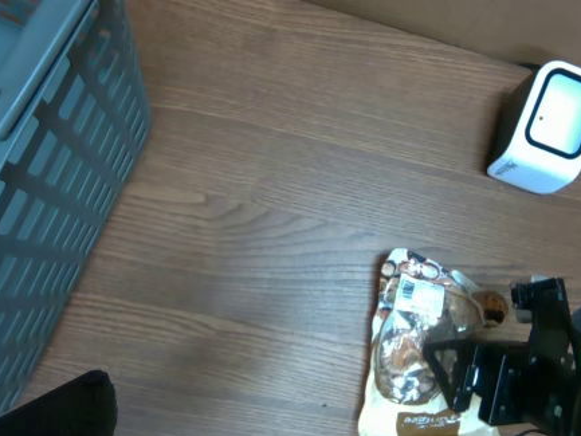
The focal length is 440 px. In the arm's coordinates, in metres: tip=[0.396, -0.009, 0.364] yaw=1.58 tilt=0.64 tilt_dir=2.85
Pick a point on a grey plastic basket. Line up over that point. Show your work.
Grey plastic basket: at (28, 116)
Going straight down, the gripper lands at: (261, 328)
Gap right in the image: about -0.118 m
Gap up in the image: about 0.104 m
Image right, in the arm's axes = (cos(yaw), sin(yaw)) = (cos(1.58), sin(1.58)) = (-0.009, 1.000)
Image up, in the arm's axes = (-sin(yaw), cos(yaw)) = (-1.000, -0.009)
Move = gap right * image right + gap up * image up = -0.118 * (-0.009, 1.000) + 0.104 * (-1.000, -0.009) = (-0.103, -0.119) m
Target = tip + move = (0.396, -0.009) + (-0.103, -0.119) = (0.293, -0.128) m
Distance to move = sqrt((-0.103)^2 + (-0.119)^2) = 0.157 m
Lined up before the move (within 0.02 m)? 0.157 >= 0.02, so no
